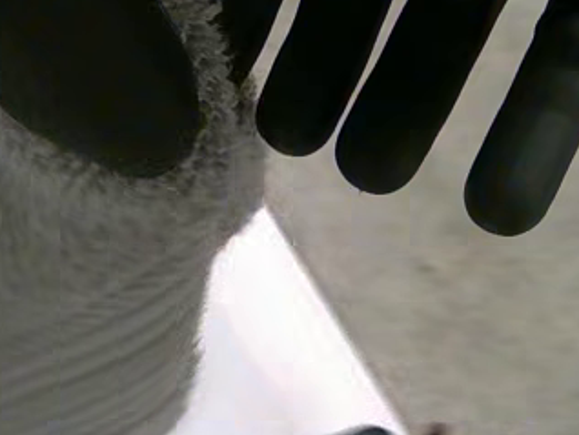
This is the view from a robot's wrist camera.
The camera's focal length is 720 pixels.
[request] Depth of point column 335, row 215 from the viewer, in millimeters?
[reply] 709 mm
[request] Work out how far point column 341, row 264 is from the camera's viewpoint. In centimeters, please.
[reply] 71.7 cm
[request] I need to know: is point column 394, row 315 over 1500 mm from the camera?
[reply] No
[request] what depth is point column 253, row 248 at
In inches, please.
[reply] 26.0 in
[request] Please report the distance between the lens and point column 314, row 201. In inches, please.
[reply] 28.2 in
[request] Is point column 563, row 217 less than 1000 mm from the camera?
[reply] Yes
